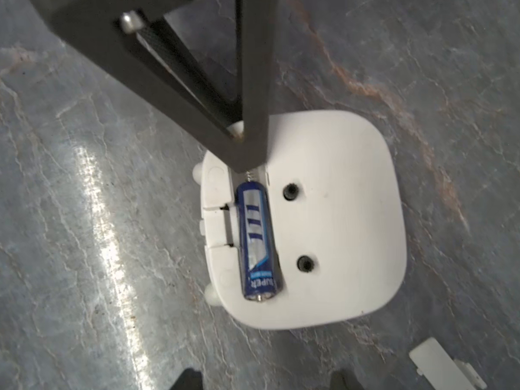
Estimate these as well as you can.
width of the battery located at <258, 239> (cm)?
1.3 cm
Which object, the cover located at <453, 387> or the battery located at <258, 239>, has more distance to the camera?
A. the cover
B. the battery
A.
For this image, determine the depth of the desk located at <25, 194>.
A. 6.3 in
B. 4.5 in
A.
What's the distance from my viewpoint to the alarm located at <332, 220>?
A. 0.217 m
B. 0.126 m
B.
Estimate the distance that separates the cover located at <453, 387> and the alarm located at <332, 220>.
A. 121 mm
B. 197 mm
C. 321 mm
A.
